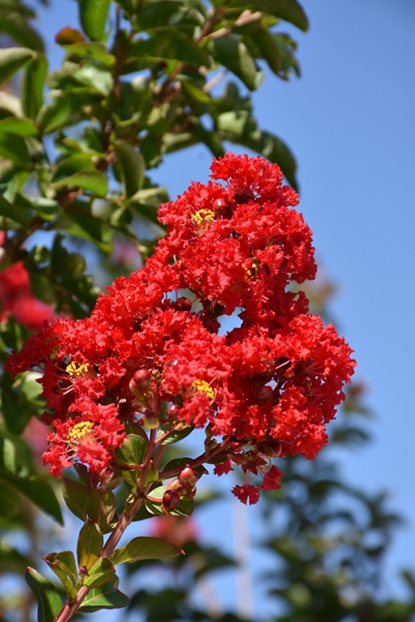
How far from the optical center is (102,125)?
2.28 meters

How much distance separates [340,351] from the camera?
1240 mm

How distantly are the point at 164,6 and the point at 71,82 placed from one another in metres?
0.34

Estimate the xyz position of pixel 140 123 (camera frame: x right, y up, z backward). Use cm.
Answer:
(-19, 54, -222)

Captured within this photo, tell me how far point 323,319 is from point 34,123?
2922 mm

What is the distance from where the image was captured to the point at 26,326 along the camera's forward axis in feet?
8.35

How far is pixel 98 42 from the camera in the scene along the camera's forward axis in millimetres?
2088

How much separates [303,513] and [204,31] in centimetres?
288

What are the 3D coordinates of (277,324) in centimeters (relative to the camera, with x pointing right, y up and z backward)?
(11, -2, -125)

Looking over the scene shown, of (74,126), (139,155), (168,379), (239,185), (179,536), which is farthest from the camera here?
(179,536)

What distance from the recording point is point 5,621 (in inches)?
91.4

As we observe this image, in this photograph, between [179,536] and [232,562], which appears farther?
[179,536]

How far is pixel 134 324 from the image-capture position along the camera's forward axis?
4.10 ft

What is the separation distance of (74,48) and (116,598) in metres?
1.42

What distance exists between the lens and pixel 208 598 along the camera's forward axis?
3.48 metres

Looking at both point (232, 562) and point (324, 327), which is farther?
point (232, 562)

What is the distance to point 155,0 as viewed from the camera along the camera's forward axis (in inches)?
82.2

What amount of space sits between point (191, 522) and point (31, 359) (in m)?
3.46

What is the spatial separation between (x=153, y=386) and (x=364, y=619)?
8.49 feet

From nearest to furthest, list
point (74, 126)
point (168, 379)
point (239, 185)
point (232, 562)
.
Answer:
point (168, 379)
point (239, 185)
point (74, 126)
point (232, 562)

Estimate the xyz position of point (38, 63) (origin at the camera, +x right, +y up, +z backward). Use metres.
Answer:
(-0.45, 0.65, -2.05)

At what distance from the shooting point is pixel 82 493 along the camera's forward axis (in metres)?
1.22

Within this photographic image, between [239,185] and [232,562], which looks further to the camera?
[232,562]
